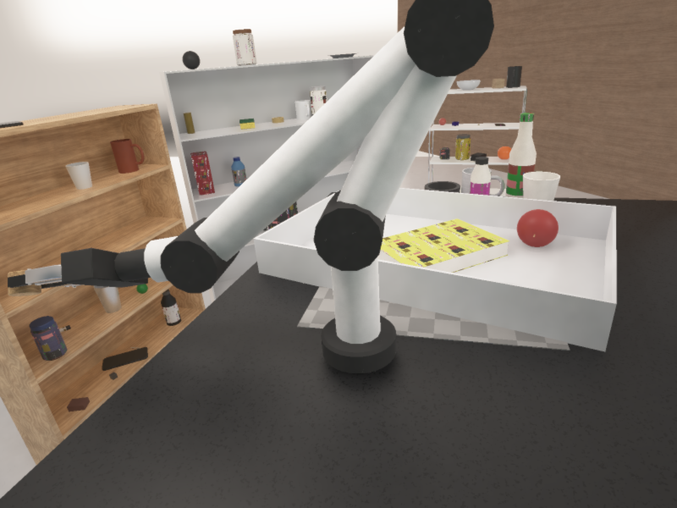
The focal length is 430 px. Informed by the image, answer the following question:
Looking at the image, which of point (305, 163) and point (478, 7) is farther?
point (305, 163)

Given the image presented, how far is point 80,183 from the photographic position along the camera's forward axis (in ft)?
4.442

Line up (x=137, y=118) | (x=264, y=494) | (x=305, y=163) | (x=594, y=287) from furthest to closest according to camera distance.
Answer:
(x=137, y=118), (x=594, y=287), (x=305, y=163), (x=264, y=494)

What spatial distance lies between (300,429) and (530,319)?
35.5 centimetres

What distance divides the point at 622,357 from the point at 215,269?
1.794ft

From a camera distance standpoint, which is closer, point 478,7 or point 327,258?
point 478,7

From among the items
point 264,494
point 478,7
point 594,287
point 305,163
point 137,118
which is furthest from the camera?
point 137,118

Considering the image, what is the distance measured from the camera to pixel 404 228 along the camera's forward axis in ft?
3.330

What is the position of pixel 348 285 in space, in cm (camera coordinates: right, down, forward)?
(1.2, 3.9, 53.0)

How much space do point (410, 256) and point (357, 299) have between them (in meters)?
0.290

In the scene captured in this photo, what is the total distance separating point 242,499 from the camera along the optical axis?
414 millimetres

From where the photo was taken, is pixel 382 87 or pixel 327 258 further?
pixel 327 258

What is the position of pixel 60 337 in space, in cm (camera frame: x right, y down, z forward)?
(-83.5, 25.0, 128.0)

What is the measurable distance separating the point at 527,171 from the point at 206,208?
1408mm

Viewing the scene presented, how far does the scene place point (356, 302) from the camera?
1.767 feet

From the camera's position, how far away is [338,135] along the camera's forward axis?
462 mm

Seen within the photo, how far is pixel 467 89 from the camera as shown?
2368 mm

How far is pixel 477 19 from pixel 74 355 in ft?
4.643

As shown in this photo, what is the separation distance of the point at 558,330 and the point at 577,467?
21.3cm

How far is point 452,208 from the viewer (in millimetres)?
1017

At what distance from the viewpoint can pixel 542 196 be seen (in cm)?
97.3

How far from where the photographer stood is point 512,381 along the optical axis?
533 millimetres

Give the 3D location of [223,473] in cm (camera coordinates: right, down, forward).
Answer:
(-11.9, 22.8, 44.2)
